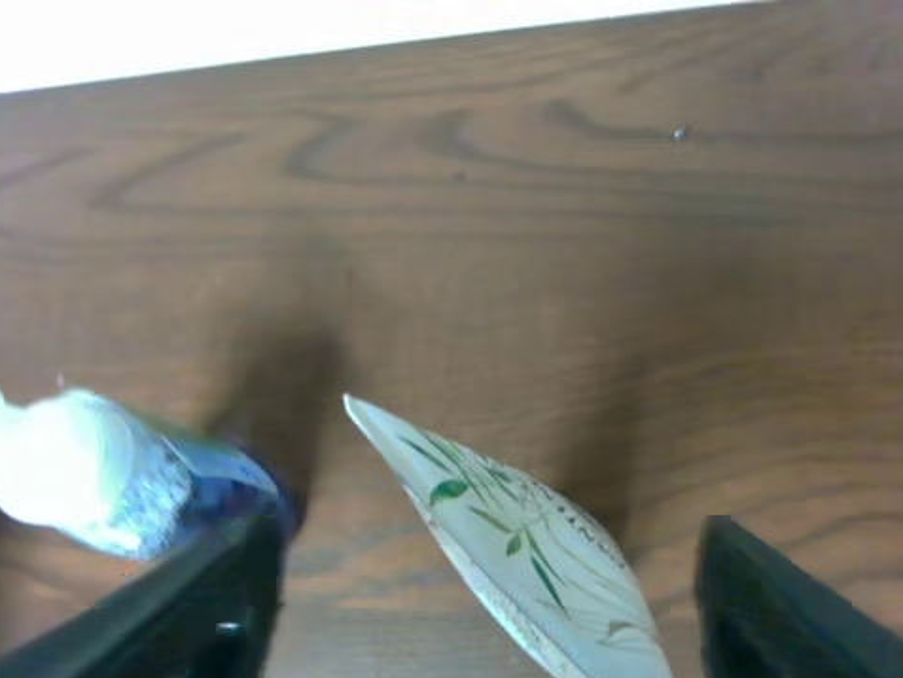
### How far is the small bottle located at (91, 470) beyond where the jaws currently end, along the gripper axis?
0.093m

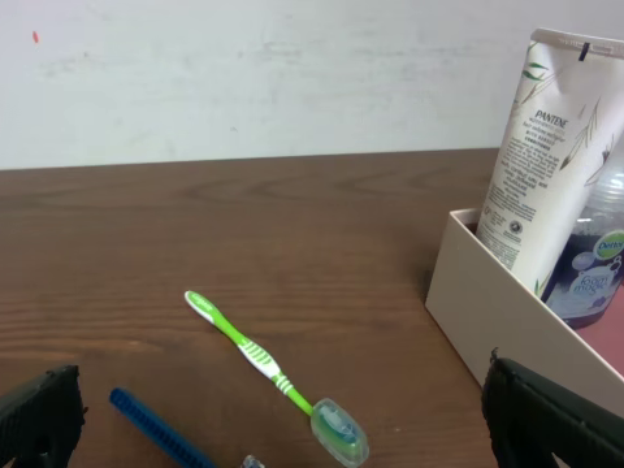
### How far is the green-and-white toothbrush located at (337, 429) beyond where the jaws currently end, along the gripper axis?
0.093m

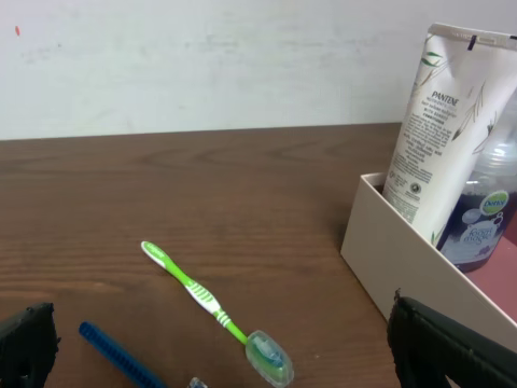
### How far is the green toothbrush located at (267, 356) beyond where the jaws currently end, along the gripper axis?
0.094m

